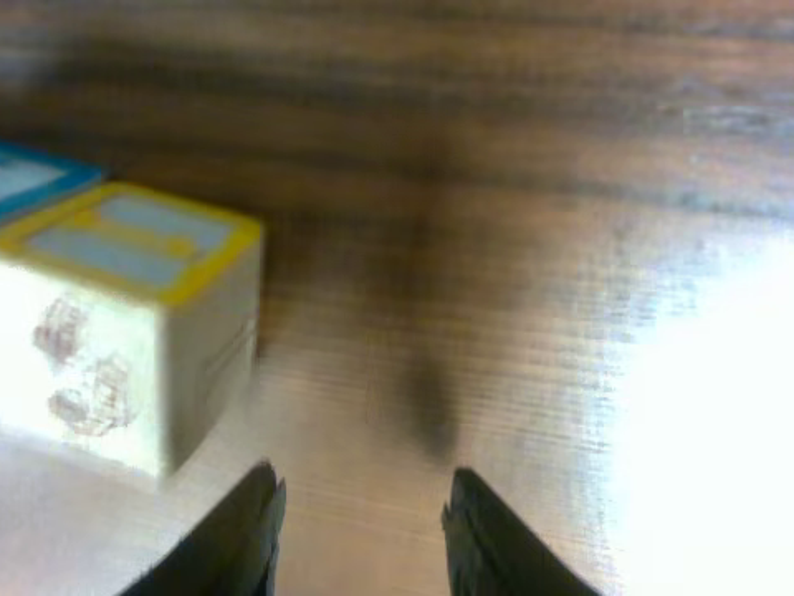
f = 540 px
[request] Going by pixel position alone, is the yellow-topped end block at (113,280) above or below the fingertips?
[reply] above
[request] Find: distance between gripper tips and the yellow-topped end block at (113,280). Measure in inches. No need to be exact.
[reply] roughly 2 inches
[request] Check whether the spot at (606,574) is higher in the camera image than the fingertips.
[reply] no
